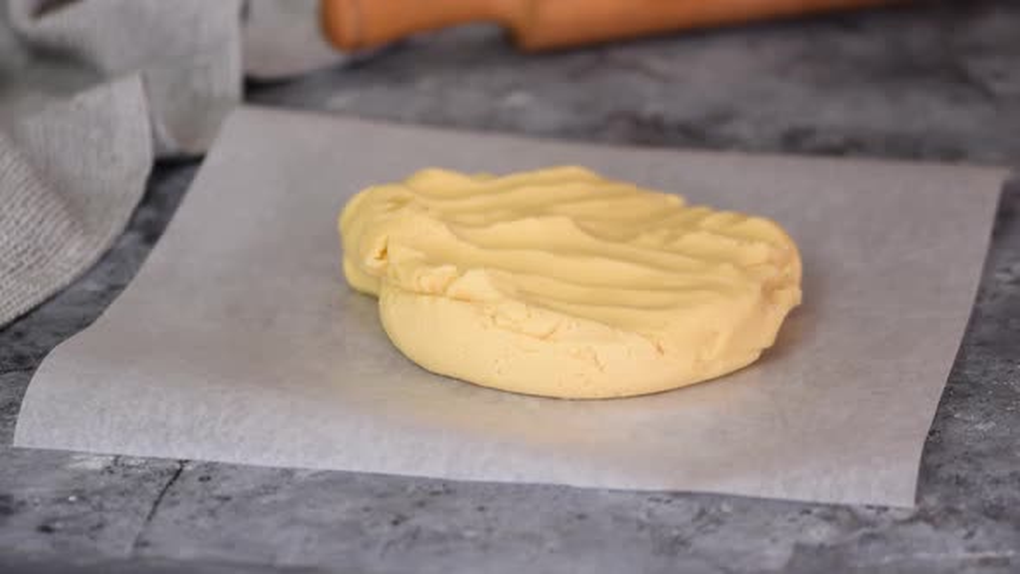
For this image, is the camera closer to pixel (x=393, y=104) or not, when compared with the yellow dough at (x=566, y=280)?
Nope
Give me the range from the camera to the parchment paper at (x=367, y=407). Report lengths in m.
About 0.756 meters
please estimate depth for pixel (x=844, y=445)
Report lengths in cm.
About 73.2 centimeters
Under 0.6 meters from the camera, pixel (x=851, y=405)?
Nope
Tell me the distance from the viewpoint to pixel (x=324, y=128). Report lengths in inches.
About 37.5 inches
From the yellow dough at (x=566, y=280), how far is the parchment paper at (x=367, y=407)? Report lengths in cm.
About 8.6 centimeters
